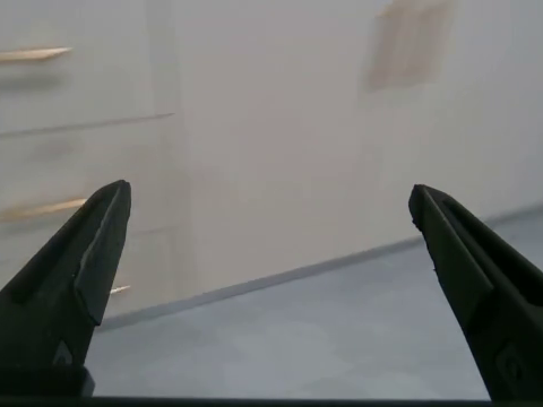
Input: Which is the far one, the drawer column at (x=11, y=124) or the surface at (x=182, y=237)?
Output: the surface at (x=182, y=237)
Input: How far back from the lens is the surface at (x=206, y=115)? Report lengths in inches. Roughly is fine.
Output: roughly 23 inches
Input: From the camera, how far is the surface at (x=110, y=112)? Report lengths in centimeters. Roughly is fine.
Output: roughly 52 centimeters
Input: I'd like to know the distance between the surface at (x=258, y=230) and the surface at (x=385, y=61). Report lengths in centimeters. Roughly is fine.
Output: roughly 42 centimeters
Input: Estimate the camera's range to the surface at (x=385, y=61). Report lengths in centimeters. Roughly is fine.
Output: roughly 68 centimeters
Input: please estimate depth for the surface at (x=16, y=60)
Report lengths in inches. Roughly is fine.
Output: roughly 17 inches
